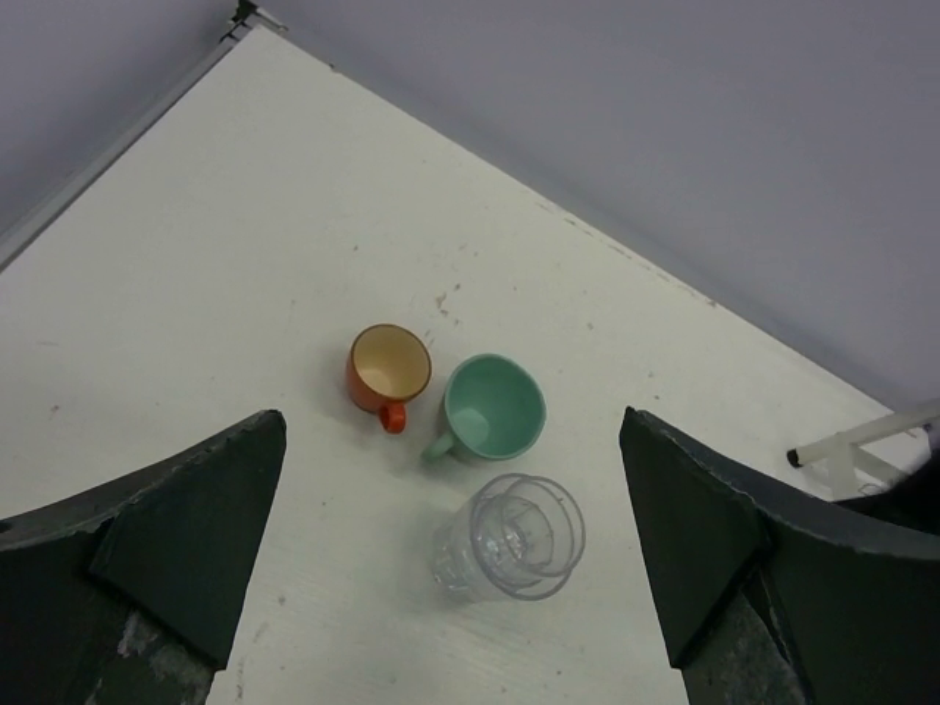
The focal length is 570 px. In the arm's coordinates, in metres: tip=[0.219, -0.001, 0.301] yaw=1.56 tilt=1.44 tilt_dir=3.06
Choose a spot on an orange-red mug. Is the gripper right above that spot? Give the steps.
Orange-red mug: at (389, 360)
Spot straight below the gripper: (261, 618)
Error right in the picture ≈ 0.054 m
Error up in the picture ≈ 0.182 m
Picture right, in the arm's axes = (cos(yaw), sin(yaw)) = (cos(1.56), sin(1.56)) = (0.011, 1.000)
Picture up, in the arm's axes = (-sin(yaw), cos(yaw)) = (-1.000, 0.011)
Move = error right × picture right + error up × picture up = 0.054 × (0.011, 1.000) + 0.182 × (-1.000, 0.011) = (-0.181, 0.056) m
Goal = tip + move = (0.219, -0.001) + (-0.181, 0.056) = (0.038, 0.055) m
Length of the move = √((-0.181)² + 0.056²) = 0.189 m
Lined up (within 0.02 m)? 0.189 ≥ 0.02, so no
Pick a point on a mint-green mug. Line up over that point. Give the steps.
Mint-green mug: at (494, 403)
Spot straight below the gripper: (261, 618)
Error right in the picture ≈ 0.159 m
Error up in the picture ≈ 0.182 m
Picture right, in the arm's axes = (cos(yaw), sin(yaw)) = (cos(1.56), sin(1.56)) = (0.011, 1.000)
Picture up, in the arm's axes = (-sin(yaw), cos(yaw)) = (-1.000, 0.011)
Move = error right × picture right + error up × picture up = 0.159 × (0.011, 1.000) + 0.182 × (-1.000, 0.011) = (-0.180, 0.161) m
Goal = tip + move = (0.219, -0.001) + (-0.180, 0.161) = (0.039, 0.160) m
Length of the move = √((-0.180)² + 0.161²) = 0.241 m
Lined up before moving (within 0.02 m)? 0.241 ≥ 0.02, so no
